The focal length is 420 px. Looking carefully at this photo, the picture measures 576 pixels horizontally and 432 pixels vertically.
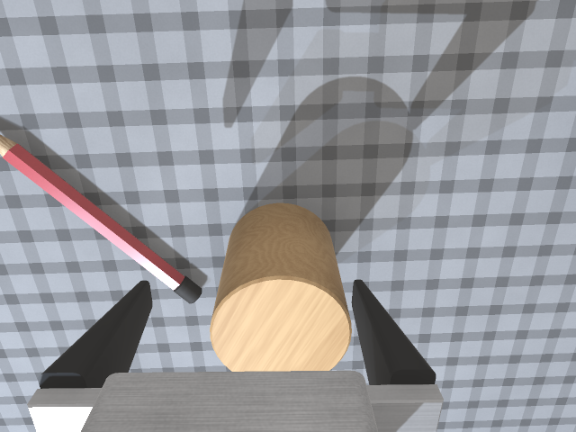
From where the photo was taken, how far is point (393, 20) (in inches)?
7.13

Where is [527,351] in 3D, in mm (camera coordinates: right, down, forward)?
(154, 87, 267)

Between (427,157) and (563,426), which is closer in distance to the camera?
(427,157)

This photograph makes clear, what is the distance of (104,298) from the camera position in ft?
0.794

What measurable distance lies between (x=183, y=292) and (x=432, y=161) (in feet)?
0.487

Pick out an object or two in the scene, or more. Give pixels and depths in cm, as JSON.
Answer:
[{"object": "cylinder", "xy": [280, 294], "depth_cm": 15.9}, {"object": "pencil", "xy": [97, 219], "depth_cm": 20.9}]

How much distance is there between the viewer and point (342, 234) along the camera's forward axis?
22.7 cm

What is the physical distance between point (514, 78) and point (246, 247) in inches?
5.75

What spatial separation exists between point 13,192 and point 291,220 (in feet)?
0.468

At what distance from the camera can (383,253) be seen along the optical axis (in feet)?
0.763

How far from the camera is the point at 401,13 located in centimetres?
18.0

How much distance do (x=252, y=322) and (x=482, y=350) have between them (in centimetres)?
17.7

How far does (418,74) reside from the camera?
191mm

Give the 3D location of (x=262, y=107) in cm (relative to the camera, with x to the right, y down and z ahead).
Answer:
(-1.2, -5.1, 19.6)

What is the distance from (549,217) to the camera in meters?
0.225

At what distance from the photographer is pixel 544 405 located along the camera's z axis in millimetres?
289

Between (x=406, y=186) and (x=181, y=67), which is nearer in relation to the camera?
(x=181, y=67)
